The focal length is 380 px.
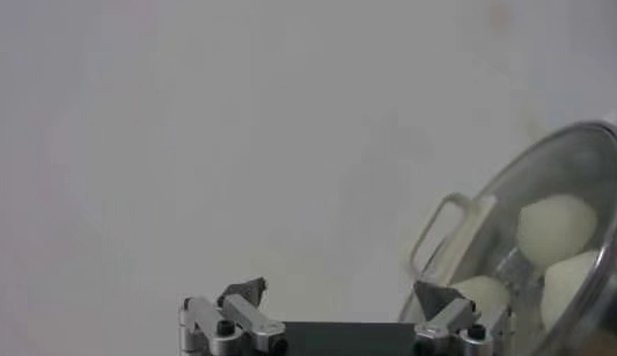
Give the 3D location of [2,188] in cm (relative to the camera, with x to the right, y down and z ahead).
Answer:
(-53.8, 1.9, 69.0)

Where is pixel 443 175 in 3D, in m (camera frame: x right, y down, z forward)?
(0.248, -0.004, 0.691)

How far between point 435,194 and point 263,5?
1.644 feet

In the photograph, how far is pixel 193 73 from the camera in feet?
2.446

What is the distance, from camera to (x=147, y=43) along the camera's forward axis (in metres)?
0.757

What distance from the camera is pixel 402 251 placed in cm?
65.3

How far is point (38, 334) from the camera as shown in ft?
2.066

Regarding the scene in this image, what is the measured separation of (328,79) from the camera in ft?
2.432

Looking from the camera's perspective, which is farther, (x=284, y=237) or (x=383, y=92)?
(x=383, y=92)

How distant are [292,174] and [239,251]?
164 millimetres

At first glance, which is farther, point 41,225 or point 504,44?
point 504,44

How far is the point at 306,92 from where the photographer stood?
73.7 cm

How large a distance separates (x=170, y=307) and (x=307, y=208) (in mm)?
284

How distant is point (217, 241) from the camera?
0.664 metres

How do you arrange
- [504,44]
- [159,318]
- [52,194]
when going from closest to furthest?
[159,318] → [52,194] → [504,44]

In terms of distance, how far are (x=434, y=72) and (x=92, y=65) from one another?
25.69 inches

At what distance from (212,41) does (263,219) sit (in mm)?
363

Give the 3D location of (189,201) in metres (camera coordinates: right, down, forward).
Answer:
(-0.211, 0.042, 0.684)

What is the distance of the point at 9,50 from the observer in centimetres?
74.6

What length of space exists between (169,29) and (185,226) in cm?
38.7

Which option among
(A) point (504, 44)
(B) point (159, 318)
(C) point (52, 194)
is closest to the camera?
(B) point (159, 318)

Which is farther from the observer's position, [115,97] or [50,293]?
[115,97]

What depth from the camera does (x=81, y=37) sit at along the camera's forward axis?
2.478 feet
